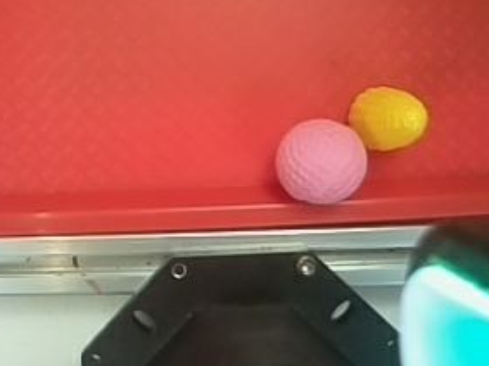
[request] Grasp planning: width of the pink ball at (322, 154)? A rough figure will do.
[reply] 41 mm
